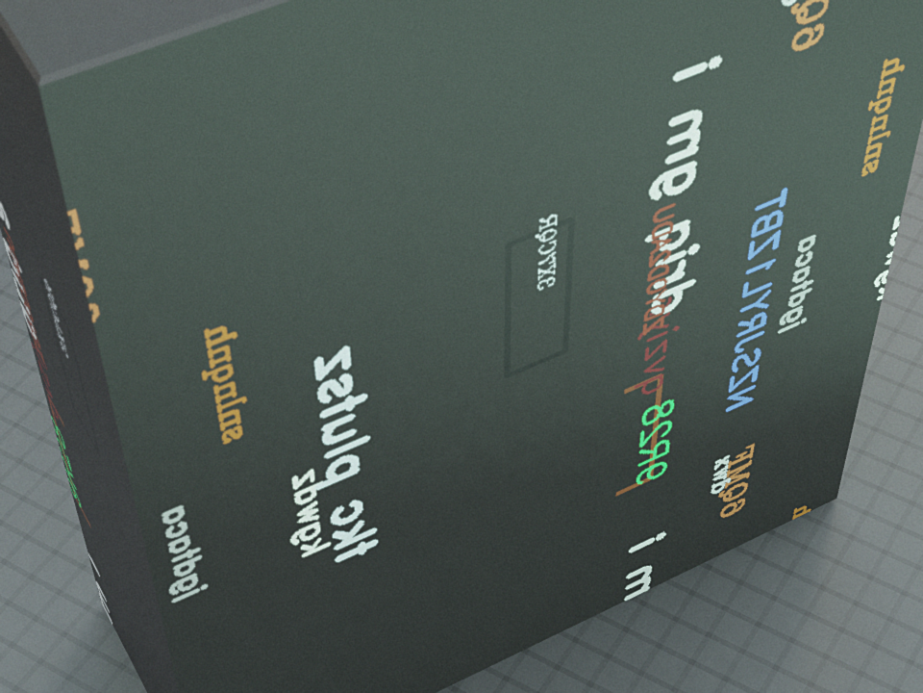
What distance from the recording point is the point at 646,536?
0.418 m

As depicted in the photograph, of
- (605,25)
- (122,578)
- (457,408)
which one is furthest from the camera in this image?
(122,578)

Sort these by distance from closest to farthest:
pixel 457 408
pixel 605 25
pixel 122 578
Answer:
pixel 605 25 → pixel 457 408 → pixel 122 578

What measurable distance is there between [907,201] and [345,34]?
0.287 meters

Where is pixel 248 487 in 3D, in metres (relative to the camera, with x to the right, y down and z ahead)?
(-0.038, 0.025, 0.334)

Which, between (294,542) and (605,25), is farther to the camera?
(294,542)

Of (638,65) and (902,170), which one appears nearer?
(638,65)

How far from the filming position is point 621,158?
0.325 m

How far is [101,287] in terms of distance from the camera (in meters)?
0.283

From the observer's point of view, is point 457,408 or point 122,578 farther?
point 122,578

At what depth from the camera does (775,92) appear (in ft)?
1.097

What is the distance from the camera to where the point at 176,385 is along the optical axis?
1.005ft

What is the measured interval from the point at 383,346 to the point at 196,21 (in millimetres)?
83

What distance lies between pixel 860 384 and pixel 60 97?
0.735ft

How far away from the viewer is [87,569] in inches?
17.41

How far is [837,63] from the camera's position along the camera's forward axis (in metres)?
0.338

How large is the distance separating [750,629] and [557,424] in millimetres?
90

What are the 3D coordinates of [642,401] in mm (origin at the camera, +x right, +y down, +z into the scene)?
(37, 11, 380)

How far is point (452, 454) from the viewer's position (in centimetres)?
35.9

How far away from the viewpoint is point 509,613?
410 mm

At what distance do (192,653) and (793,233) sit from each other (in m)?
0.142

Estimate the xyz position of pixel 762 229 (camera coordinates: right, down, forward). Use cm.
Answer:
(5.8, -2.3, 36.1)

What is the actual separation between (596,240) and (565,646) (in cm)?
12.5
